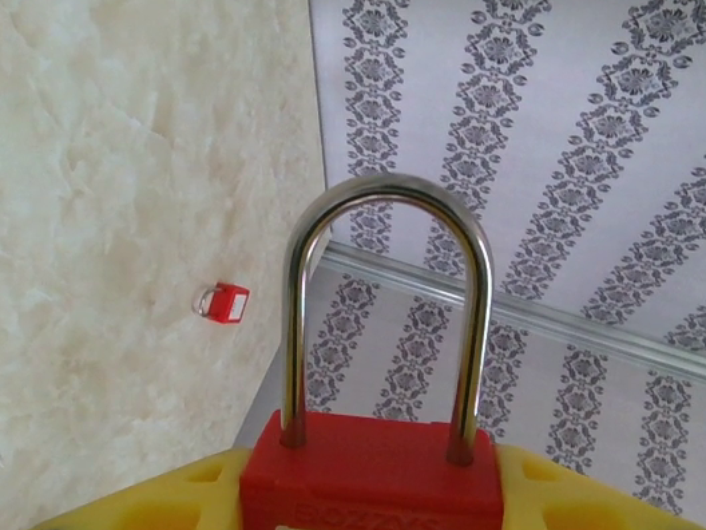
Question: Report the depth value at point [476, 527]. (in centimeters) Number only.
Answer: 7.4

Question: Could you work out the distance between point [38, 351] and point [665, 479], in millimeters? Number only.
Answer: 836

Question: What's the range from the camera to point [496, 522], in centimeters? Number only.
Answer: 7.1

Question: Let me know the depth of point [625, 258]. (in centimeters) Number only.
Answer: 71.6

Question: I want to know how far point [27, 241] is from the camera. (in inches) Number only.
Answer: 11.5

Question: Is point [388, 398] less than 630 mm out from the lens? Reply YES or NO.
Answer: NO.

